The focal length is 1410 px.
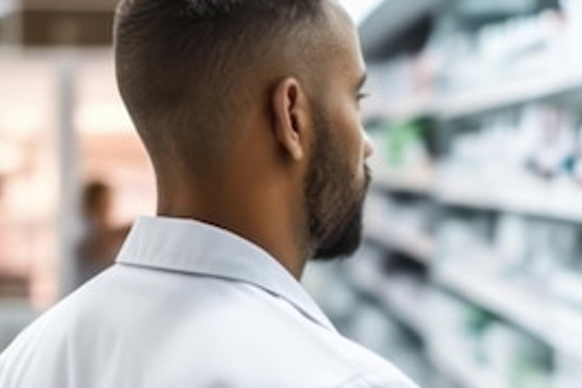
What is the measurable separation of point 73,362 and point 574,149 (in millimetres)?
3300

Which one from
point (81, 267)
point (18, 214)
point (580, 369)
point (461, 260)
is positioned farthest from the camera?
point (18, 214)

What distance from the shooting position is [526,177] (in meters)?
4.97

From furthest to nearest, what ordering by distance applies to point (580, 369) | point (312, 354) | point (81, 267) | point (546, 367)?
point (81, 267) > point (546, 367) > point (580, 369) > point (312, 354)

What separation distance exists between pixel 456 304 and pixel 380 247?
7.68 ft

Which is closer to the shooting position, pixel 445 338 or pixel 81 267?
pixel 445 338

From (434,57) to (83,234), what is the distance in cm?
270

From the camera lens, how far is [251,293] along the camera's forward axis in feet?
4.41

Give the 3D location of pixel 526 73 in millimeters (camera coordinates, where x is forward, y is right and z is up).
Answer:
(4805, 801, 411)

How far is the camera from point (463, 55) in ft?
20.3

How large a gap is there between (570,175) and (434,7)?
2780 mm

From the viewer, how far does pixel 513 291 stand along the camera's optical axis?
5127mm

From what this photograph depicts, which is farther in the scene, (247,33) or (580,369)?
(580,369)

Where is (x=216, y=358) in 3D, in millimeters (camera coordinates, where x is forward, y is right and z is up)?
(1261, -66, -147)

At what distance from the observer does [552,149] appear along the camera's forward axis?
467cm

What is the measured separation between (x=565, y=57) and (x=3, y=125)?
631cm

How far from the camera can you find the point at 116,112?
10.3m

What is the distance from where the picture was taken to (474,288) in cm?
569

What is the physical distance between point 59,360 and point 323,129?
1.14ft

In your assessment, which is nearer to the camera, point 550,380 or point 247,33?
point 247,33

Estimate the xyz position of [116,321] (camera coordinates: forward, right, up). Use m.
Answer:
(1.38, -0.17, -0.12)

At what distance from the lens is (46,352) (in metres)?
1.43

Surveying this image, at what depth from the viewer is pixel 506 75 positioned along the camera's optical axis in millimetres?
5221
